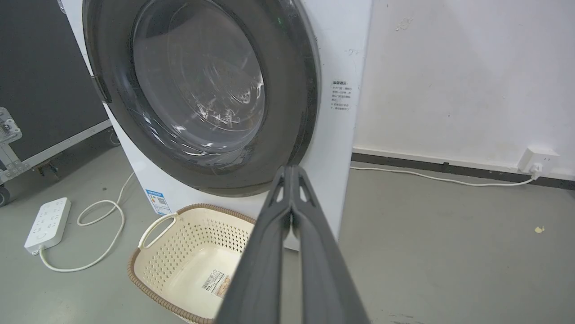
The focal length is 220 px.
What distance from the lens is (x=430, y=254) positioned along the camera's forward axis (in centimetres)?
62.1

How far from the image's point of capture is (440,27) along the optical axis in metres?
0.67

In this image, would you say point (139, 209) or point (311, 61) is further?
point (139, 209)

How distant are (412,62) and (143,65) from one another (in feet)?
2.64

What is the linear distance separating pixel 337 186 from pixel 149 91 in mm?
462

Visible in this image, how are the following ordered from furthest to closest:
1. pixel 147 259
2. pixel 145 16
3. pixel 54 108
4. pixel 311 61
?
1. pixel 54 108
2. pixel 147 259
3. pixel 145 16
4. pixel 311 61

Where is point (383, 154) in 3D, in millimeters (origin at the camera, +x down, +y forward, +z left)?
(-29, 944, -423)

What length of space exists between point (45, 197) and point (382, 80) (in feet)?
4.82

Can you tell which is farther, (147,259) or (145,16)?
(147,259)

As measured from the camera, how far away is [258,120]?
44.1cm

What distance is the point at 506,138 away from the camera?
2.542 ft

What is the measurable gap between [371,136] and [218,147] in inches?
26.35

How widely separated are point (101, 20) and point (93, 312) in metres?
0.67

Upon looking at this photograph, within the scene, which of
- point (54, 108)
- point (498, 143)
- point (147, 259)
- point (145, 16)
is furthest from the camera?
point (54, 108)

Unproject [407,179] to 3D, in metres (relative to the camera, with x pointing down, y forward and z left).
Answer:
(0.077, 0.893, -0.500)

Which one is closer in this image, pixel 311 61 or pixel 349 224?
pixel 311 61

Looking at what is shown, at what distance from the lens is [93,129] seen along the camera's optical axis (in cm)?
107.1

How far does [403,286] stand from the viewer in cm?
55.3

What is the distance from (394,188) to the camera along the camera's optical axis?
0.86 meters

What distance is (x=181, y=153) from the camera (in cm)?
50.5

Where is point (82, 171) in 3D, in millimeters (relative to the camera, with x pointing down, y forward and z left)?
(53, 1058, 1009)

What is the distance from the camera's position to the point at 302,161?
44.2cm

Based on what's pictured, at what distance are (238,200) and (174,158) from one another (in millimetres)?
183
